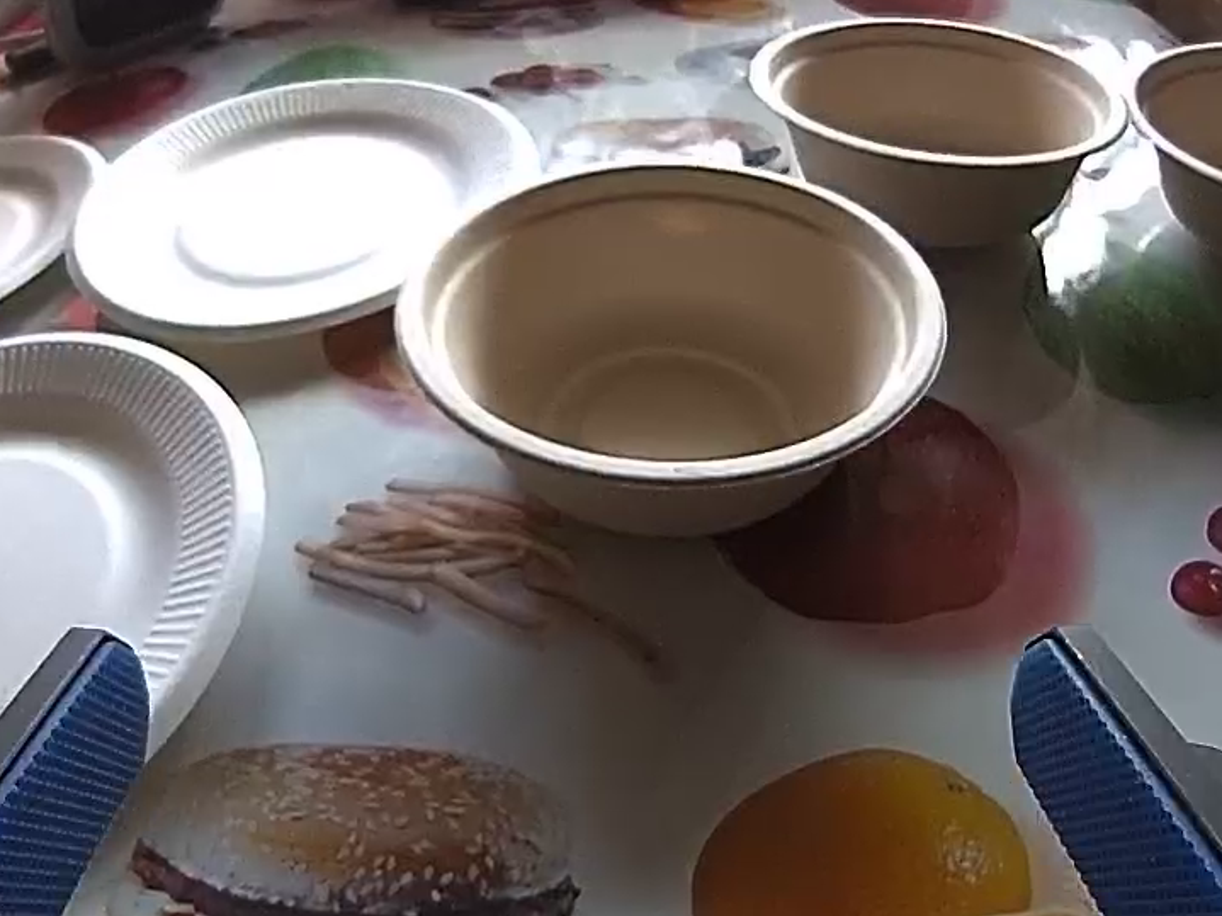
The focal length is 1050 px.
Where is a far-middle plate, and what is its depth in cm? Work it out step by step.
Position in the image: (286, 211)
Opposite edges: (70, 261), (534, 152)
Span in pixels = √((534 − 70)² + (261 − 152)²) = 477 px
Physical span ≈ 17.3 cm
Depth = focal length × physical span / span in pixels = 1050 × 17.3 / 477 = 38.1 cm
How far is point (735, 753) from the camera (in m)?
0.199
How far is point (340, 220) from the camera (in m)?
0.374
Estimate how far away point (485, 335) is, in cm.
27.1
